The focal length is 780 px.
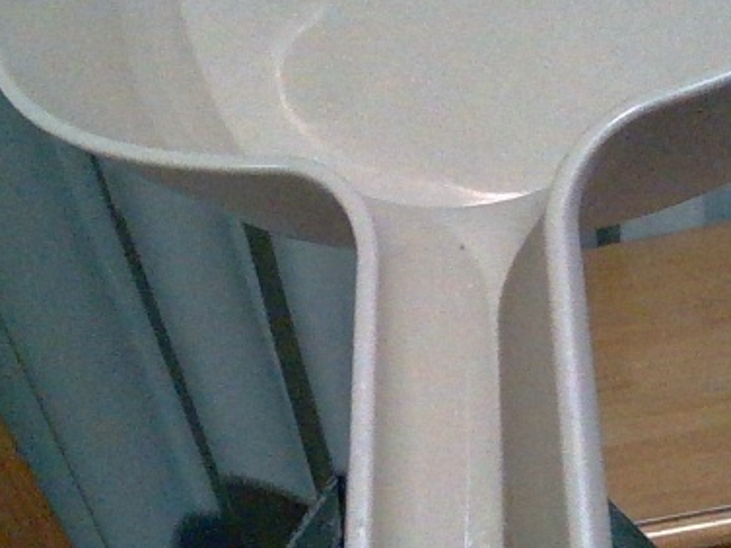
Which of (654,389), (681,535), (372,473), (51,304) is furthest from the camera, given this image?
(51,304)

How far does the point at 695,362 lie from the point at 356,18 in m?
0.501

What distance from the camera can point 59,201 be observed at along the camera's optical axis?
2.644 ft

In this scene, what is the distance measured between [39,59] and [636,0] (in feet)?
0.435

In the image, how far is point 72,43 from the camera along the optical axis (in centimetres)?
18.9

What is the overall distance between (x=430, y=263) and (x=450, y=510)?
1.35 inches

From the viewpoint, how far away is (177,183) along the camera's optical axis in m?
0.124

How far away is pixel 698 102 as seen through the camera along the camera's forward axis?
3.54 inches

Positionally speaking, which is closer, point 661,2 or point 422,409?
point 422,409

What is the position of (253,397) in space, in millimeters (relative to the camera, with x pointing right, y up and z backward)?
(-125, -139, -866)

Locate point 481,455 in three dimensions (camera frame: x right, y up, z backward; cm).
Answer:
(1.5, -2.3, -9.6)

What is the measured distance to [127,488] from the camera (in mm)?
924

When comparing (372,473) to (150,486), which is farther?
(150,486)

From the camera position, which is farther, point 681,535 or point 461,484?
point 681,535

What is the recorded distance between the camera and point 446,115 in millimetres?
186

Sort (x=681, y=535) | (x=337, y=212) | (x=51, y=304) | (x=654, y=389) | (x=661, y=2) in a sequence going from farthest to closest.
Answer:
(x=51, y=304)
(x=654, y=389)
(x=681, y=535)
(x=661, y=2)
(x=337, y=212)

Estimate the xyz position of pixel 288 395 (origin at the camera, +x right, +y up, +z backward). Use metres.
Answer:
(-0.090, -0.144, -0.913)

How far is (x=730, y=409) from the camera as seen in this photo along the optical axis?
1.786ft

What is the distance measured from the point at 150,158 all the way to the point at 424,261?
4.2cm

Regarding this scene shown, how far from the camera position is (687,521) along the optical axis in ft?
1.515

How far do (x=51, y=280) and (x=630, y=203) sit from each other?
0.786m

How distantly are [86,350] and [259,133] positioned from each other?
71.4 cm

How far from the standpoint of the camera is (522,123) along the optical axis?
0.179m
